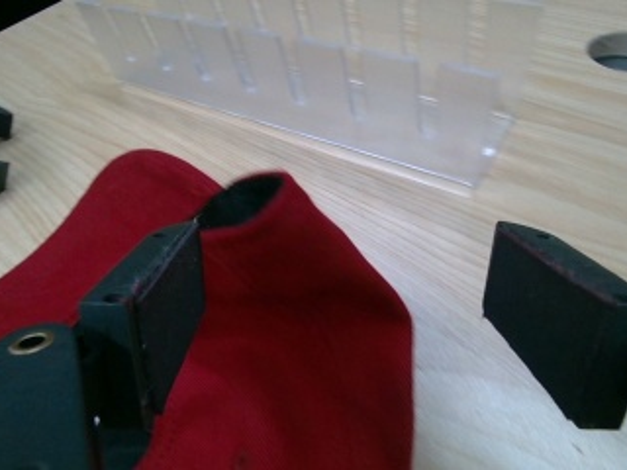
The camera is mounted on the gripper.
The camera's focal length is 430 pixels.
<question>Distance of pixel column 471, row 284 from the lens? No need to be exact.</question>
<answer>19 centimeters</answer>
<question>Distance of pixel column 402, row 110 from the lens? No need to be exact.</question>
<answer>21 centimeters</answer>
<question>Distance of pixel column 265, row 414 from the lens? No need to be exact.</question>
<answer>16 centimeters</answer>
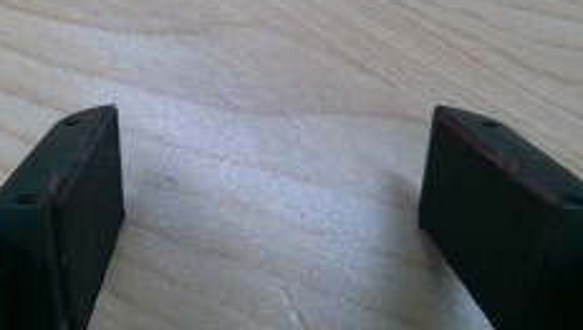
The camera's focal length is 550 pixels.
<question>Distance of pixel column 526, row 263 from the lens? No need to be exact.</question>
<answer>7 centimeters</answer>
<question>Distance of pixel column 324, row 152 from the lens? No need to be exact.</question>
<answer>12 centimeters</answer>
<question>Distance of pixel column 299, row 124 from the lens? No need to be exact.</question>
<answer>12 centimeters</answer>
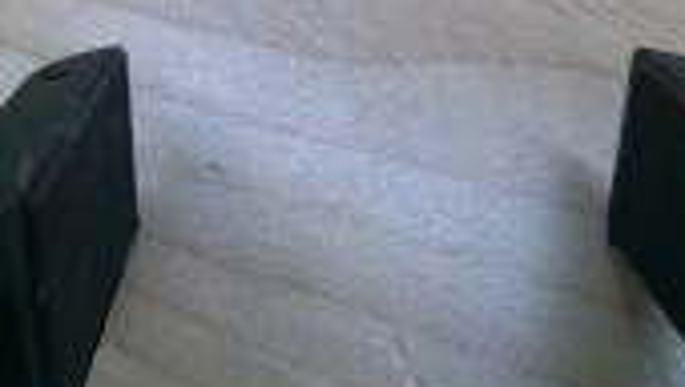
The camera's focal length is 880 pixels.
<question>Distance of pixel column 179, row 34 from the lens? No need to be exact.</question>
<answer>12 centimeters</answer>
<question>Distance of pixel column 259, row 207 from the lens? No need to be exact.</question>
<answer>11 centimeters</answer>
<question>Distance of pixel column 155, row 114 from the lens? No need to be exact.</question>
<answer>12 centimeters</answer>
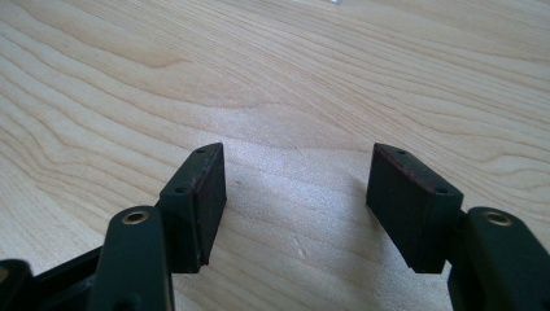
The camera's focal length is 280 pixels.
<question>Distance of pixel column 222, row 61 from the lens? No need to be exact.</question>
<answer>15 centimeters</answer>
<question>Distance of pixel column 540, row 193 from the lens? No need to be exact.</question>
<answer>11 centimeters</answer>
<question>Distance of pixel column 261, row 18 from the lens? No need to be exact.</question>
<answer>16 centimeters</answer>
